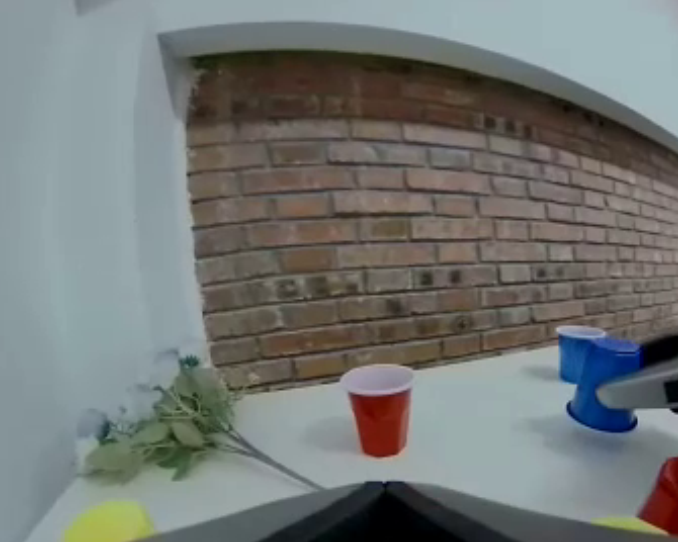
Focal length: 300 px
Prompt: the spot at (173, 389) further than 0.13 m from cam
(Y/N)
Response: Y.

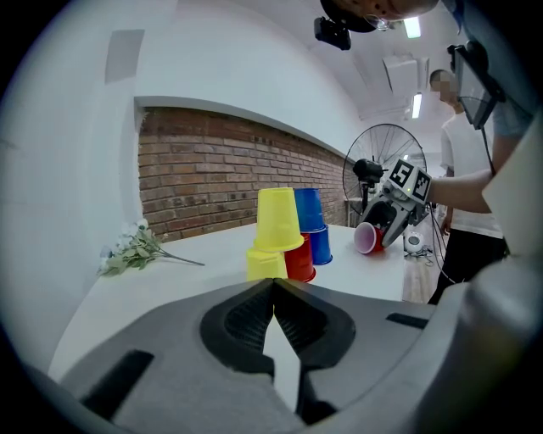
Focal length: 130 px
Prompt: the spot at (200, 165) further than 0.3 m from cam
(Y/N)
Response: Y.

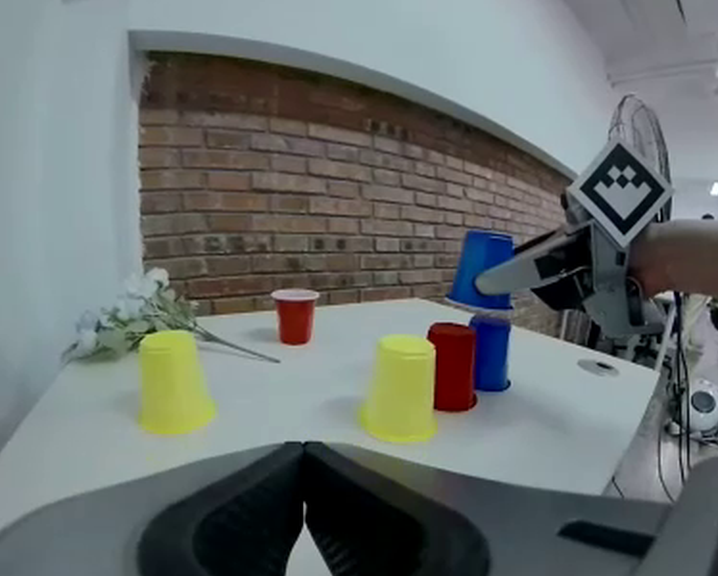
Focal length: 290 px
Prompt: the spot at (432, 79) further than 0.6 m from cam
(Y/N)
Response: Y.

